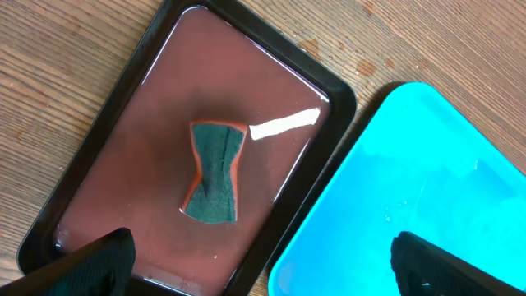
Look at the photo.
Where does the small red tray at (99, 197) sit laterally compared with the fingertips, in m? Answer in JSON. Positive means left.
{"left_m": 0.151}
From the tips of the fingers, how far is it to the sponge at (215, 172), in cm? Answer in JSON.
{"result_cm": 15.2}
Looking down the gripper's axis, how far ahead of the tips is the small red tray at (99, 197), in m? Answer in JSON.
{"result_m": 0.128}
